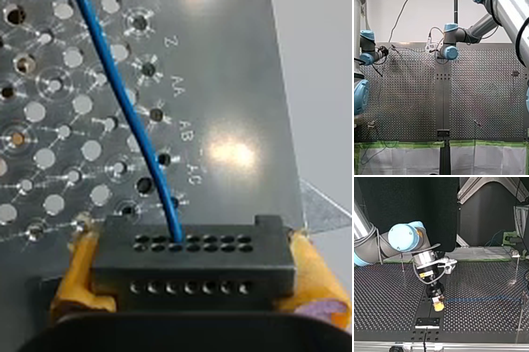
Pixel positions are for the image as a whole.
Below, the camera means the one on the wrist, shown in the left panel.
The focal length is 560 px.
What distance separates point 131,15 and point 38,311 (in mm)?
133

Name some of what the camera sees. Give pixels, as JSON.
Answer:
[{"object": "black connector", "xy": [193, 262]}]

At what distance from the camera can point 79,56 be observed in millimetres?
240

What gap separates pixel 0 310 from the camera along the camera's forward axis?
23.9 cm

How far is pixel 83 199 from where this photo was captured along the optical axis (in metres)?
0.243

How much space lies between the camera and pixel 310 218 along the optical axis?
0.281m

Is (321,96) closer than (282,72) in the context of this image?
No

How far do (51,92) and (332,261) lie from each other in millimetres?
165

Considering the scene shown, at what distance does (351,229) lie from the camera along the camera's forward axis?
29.4cm

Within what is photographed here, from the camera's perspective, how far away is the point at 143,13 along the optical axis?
24.4 cm

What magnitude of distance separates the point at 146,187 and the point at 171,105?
3.8cm

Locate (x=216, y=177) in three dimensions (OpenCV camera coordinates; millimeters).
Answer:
(18, 0, 255)

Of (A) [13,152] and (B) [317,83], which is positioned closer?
(A) [13,152]

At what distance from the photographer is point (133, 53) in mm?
244

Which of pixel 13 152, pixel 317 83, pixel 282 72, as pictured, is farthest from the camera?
pixel 317 83

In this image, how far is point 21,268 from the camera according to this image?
0.240 meters

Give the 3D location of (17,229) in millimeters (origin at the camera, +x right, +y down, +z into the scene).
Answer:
(-67, 23, 239)

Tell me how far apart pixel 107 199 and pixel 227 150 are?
58mm
